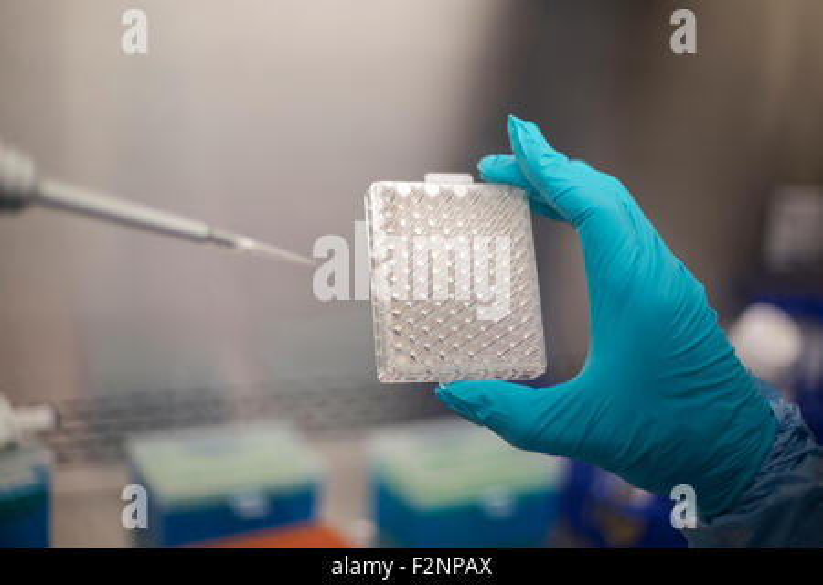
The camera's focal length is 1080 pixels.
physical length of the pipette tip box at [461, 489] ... 114 millimetres.
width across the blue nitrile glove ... 114 millimetres.
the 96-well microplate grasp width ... 86 millimetres.
